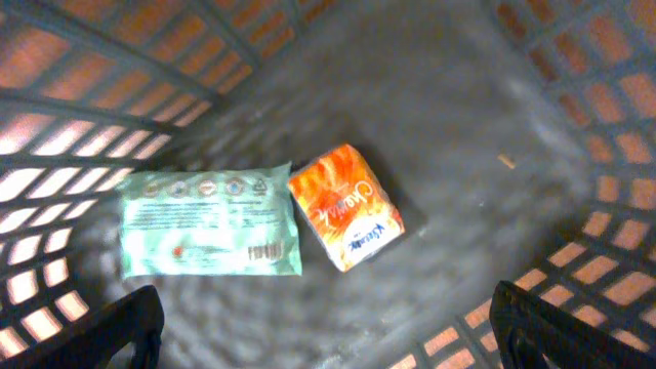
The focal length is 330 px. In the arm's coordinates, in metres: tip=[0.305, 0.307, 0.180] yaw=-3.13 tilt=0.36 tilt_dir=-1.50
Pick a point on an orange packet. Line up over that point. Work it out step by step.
Orange packet: pixel (350, 210)
Spot straight below the gripper: (332, 216)
Offset right in the image ≈ 0.012 m
Offset up in the image ≈ 0.004 m
Image right, in the arm's axes = (cos(yaw), sin(yaw)) = (cos(-3.13), sin(-3.13)) = (-1.000, -0.012)
Image up, in the arm's axes = (-sin(yaw), cos(yaw)) = (0.012, -1.000)
Move = offset right · image right + offset up · image up = 0.012 · (-1.000, -0.012) + 0.004 · (0.012, -1.000) = (-0.012, -0.004) m
Target = tip + move = (0.305, 0.307) + (-0.012, -0.004) = (0.293, 0.303) m
Distance to move = √((-0.012)² + (-0.004)²) = 0.013 m
Lined up before the move (within 0.02 m)? 0.013 < 0.02, so yes
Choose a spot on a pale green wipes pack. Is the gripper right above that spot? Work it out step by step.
Pale green wipes pack: pixel (210, 226)
Spot straight below the gripper: (332, 216)
Offset right in the image ≈ -0.081 m
Offset up in the image ≈ -0.007 m
Image right, in the arm's axes = (cos(yaw), sin(yaw)) = (cos(-3.13), sin(-3.13)) = (-1.000, -0.012)
Image up, in the arm's axes = (-sin(yaw), cos(yaw)) = (0.012, -1.000)
Move = offset right · image right + offset up · image up = -0.081 · (-1.000, -0.012) + (-0.007) · (0.012, -1.000) = (0.081, 0.008) m
Target = tip + move = (0.305, 0.307) + (0.081, 0.008) = (0.386, 0.315) m
Distance to move = √(0.081² + 0.008²) = 0.081 m
Lined up (within 0.02 m)? 0.081 ≥ 0.02, so no
